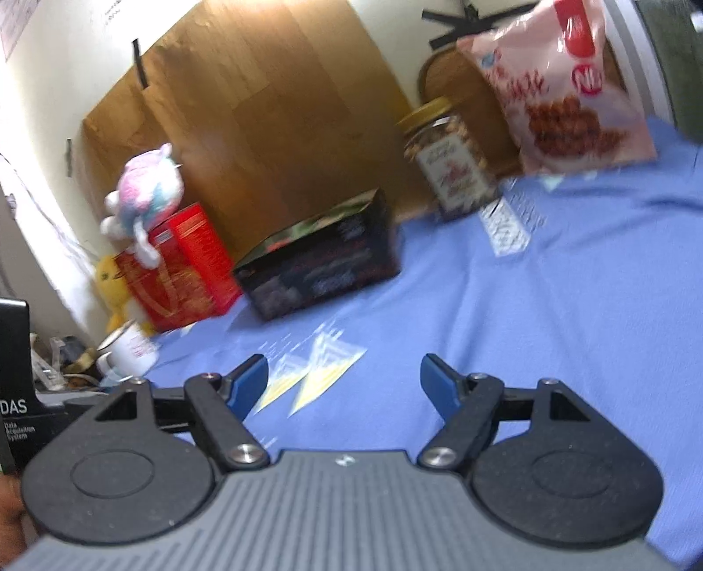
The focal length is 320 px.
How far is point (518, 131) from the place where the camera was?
380mm

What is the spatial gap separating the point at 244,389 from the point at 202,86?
57.2cm

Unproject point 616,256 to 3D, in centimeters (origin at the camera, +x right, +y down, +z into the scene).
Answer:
(21.2, -1.9, 18.7)

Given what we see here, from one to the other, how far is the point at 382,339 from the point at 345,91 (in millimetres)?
382

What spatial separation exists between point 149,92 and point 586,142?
0.73 meters

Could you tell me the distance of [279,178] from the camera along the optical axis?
54.2cm

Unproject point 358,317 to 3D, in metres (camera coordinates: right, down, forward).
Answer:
(0.016, 0.035, 0.320)

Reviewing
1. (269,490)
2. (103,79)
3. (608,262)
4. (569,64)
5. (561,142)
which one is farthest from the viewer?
(103,79)

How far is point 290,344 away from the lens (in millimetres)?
342

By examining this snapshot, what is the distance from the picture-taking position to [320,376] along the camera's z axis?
271mm

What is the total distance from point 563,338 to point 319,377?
192 mm

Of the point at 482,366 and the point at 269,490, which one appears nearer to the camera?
the point at 269,490

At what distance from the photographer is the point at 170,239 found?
0.50 m

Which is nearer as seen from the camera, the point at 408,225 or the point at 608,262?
the point at 608,262

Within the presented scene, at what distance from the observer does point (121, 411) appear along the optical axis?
0.224ft

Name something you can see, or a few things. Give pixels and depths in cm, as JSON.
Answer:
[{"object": "bag", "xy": [567, 88], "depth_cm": 26.4}, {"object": "jar", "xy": [447, 162], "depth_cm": 38.7}]

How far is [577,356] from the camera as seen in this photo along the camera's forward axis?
0.499 feet

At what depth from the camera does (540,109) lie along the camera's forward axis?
313 millimetres
